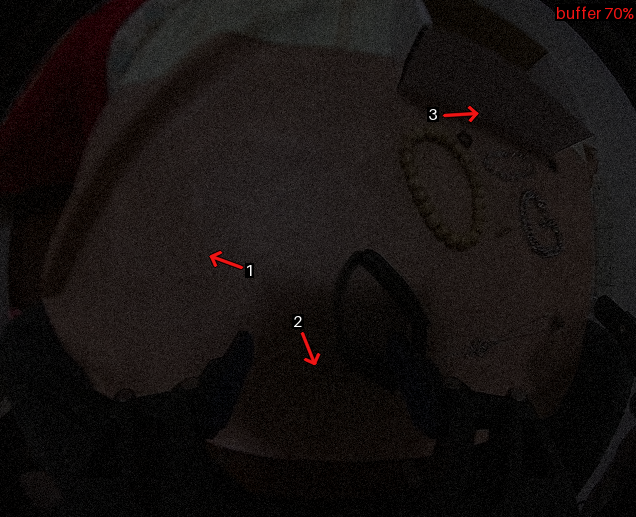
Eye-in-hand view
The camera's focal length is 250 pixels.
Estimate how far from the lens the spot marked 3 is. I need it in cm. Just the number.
11.6
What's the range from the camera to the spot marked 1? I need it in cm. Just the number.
11.4
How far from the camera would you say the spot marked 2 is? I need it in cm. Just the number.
11.4
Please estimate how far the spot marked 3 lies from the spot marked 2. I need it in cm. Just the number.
19.0
